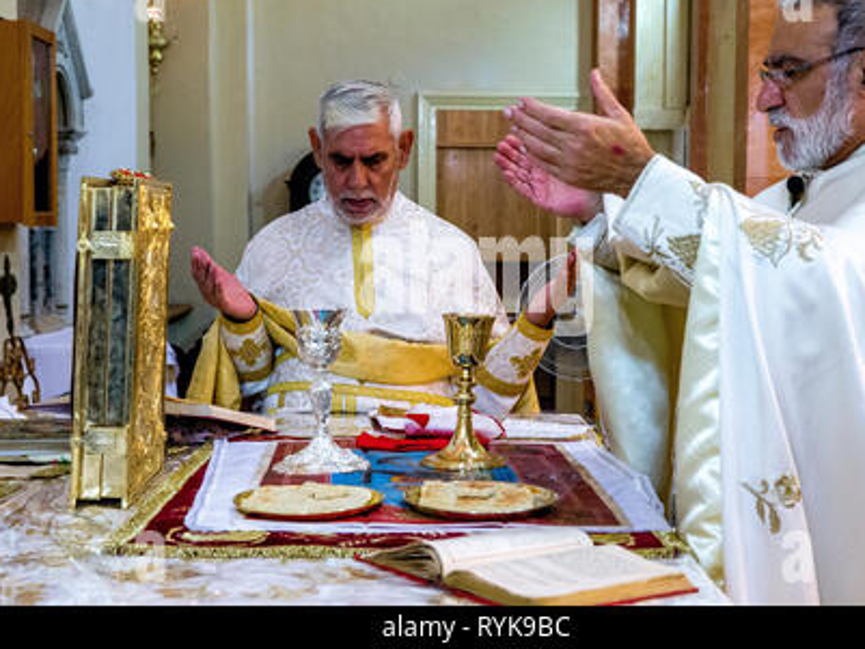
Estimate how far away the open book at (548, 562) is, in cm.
110.4
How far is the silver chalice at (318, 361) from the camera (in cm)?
178.7
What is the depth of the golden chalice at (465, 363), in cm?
172.7
